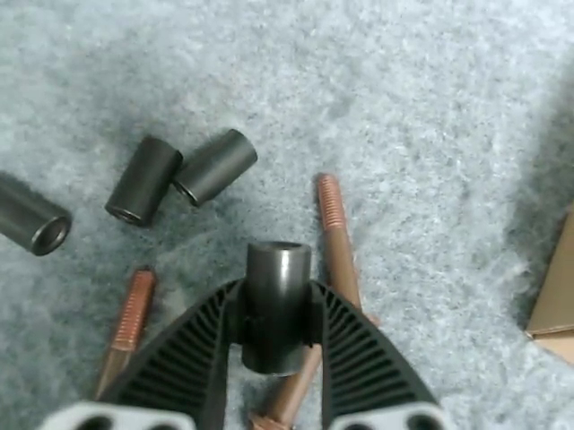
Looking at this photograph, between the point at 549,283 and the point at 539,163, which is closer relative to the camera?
the point at 549,283

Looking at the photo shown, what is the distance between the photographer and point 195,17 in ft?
0.671

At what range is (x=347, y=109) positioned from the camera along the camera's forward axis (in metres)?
0.197

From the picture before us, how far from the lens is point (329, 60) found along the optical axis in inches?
8.14

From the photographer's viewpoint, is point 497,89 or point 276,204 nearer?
point 276,204

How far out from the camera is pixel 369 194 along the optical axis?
0.183 m

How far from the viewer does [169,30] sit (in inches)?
7.85

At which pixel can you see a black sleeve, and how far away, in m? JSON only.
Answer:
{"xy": [279, 260], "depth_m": 0.118}

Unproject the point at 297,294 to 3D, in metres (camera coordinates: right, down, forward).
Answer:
(0.000, 0.023, 0.120)

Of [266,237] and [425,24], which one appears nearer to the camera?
[266,237]

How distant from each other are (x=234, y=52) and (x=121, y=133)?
0.068 meters

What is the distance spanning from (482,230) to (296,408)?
0.366ft

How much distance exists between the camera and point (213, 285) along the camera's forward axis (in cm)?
16.0

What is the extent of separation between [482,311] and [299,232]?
0.083m

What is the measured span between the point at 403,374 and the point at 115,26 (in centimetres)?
20.0

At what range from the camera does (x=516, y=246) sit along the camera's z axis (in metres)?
0.183

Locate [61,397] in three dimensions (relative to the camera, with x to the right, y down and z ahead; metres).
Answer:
(-0.082, 0.063, 0.140)

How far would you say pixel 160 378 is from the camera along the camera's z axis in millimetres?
83
